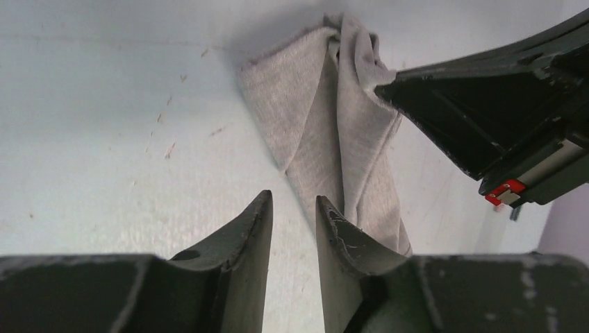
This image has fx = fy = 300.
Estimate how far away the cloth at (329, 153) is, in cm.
21.5
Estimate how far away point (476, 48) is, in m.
0.32
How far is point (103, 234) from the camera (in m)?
0.17
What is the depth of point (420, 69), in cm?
17.3
